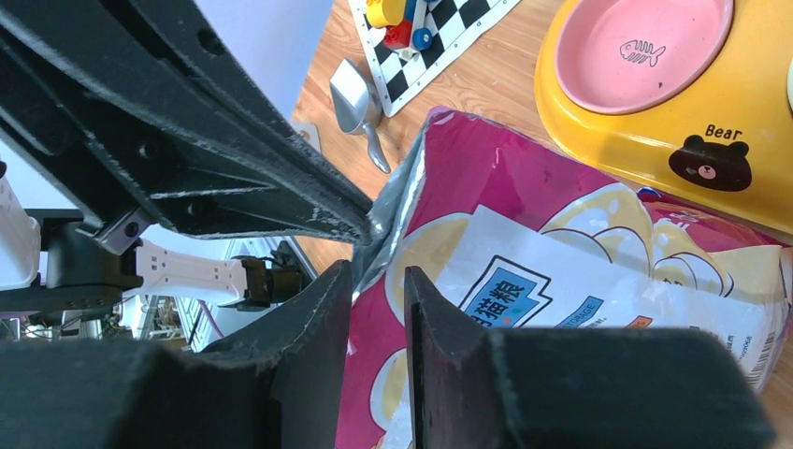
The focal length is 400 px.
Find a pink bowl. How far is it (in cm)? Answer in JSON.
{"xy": [637, 47], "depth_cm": 34.6}
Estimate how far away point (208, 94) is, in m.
0.12
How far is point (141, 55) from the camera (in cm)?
11.1
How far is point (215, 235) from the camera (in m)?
0.16
